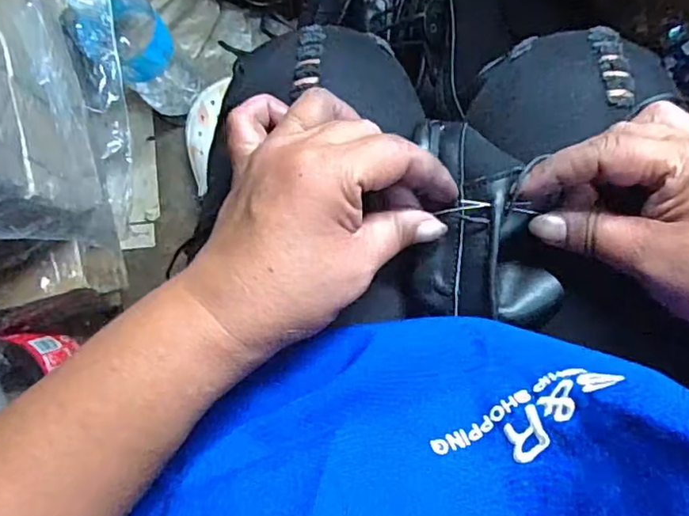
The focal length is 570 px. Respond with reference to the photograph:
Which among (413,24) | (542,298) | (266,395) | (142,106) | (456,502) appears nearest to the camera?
(456,502)

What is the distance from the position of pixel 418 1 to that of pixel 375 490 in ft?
1.803

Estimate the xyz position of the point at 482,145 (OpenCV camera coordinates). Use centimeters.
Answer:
(6.8, -5.5, 27.6)

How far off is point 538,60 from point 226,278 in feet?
0.717

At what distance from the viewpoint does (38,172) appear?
17.52 inches

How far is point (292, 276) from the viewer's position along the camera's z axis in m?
0.224

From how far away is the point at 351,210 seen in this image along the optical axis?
9.13 inches

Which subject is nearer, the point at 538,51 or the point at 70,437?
the point at 70,437

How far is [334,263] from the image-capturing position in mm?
229

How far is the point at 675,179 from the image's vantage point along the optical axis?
230mm

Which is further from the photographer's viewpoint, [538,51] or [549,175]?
[538,51]

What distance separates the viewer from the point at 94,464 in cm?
21.2

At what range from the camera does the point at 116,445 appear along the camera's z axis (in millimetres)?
213

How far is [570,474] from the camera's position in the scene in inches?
5.93

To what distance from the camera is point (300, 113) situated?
0.259m

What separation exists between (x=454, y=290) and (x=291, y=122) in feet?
0.366

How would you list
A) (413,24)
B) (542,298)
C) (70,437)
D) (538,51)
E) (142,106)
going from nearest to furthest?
(70,437) → (542,298) → (538,51) → (413,24) → (142,106)

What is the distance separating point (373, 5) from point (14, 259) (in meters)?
0.433

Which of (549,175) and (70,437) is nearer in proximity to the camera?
(70,437)

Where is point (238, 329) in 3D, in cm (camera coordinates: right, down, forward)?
(-4.1, 2.8, 22.5)

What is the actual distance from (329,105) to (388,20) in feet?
1.323

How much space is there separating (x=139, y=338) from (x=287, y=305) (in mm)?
57

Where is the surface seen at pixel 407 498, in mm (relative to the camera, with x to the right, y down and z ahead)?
(19, 71, 168)
